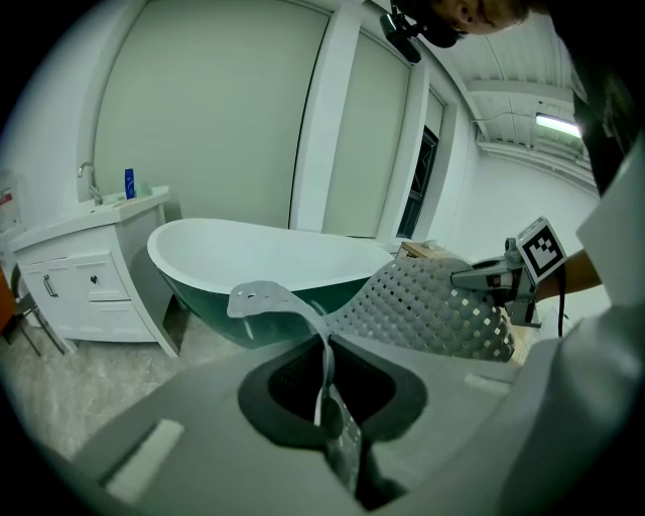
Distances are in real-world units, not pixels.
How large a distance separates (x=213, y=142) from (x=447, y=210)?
2.35 metres

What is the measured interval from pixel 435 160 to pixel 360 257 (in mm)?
1529

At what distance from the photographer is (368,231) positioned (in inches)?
56.66

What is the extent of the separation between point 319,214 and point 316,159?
0.35 meters

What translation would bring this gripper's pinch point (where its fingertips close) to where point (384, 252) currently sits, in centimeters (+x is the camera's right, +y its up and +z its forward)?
(36.9, 9.7, 81.1)

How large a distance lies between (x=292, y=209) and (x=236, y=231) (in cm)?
42.2

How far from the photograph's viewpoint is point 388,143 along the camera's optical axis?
1076 mm

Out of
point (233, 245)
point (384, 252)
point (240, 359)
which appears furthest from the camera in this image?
point (384, 252)

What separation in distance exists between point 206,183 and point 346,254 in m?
1.00

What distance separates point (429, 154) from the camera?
52.55 inches

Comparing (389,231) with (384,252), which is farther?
(389,231)

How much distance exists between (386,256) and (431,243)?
64.7cm

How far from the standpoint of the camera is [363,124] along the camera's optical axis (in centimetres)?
91.6

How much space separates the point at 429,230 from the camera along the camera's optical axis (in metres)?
1.53

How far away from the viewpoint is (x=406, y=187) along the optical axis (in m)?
1.16

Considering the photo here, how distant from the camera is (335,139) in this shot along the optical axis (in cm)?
82.1

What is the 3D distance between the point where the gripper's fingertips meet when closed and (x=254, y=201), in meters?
0.99

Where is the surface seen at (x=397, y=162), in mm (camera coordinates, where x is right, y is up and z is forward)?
(649, 860, 1145)

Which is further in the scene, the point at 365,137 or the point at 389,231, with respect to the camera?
the point at 389,231

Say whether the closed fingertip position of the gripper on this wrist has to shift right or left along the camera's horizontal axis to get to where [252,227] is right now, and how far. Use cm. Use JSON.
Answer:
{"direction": "left", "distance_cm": 38.9}

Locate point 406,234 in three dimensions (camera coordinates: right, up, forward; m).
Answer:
(1.028, 0.315, 1.761)

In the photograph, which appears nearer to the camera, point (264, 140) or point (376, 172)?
point (264, 140)

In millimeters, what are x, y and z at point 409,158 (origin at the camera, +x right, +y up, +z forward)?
(721, 855, 1054)

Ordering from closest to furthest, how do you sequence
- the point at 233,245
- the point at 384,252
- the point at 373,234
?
the point at 233,245
the point at 384,252
the point at 373,234

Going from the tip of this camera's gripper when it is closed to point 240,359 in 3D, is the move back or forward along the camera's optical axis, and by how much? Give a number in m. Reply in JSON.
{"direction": "back", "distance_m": 0.044}

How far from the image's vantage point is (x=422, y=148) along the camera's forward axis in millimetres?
1282

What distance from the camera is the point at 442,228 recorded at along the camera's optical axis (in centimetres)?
165.3
